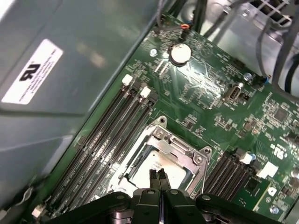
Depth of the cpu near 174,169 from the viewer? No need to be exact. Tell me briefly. Roughly 184 millimeters from the viewpoint.
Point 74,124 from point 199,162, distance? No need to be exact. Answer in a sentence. They're about 126 millimeters apart.
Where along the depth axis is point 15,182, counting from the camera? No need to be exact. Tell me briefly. Maybe 139 millimeters.
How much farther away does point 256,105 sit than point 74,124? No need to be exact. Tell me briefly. Around 28 millimeters, I think.
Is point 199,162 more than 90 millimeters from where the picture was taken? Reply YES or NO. YES.
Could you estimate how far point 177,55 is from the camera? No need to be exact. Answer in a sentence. It's about 188 millimeters away.
